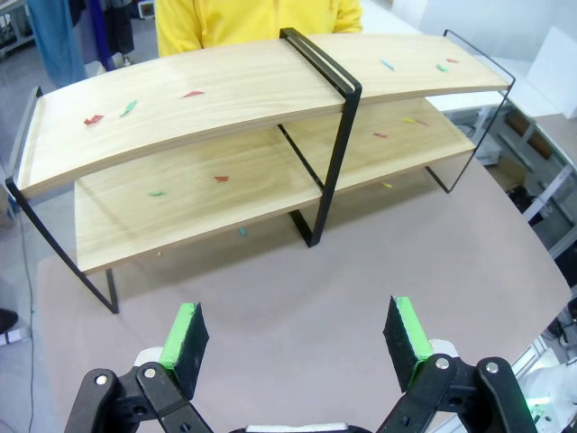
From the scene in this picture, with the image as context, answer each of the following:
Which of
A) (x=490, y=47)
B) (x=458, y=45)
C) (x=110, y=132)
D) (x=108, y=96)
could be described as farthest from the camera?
(x=490, y=47)

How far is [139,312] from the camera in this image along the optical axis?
54.2cm

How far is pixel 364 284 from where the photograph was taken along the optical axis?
61.7cm

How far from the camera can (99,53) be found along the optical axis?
1.932 metres

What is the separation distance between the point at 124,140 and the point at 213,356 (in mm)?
379

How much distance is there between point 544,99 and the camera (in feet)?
4.734

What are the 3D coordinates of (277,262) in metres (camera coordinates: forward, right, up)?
(0.628, -0.022, -0.079)

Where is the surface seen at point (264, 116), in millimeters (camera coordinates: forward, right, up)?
(345, -26, 114)

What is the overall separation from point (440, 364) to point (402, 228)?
0.649m

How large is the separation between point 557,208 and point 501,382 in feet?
8.900

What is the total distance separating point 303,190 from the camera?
0.526m

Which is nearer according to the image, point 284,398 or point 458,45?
point 284,398

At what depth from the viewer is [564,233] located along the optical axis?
1.770 meters

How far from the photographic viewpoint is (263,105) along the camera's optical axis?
358 millimetres

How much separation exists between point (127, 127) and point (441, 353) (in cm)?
35.2

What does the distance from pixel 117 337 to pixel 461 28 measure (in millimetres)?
2205

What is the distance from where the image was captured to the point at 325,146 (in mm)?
589

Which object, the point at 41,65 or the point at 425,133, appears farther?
the point at 41,65

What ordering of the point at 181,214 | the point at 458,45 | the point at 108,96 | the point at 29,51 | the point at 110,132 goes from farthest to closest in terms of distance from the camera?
1. the point at 29,51
2. the point at 458,45
3. the point at 181,214
4. the point at 108,96
5. the point at 110,132

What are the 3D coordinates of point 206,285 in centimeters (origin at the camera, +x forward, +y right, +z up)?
(58.8, -15.1, -11.9)

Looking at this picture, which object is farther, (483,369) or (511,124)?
(511,124)

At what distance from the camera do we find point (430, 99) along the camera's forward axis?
105.0 cm

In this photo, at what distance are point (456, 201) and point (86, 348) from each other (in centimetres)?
89.3
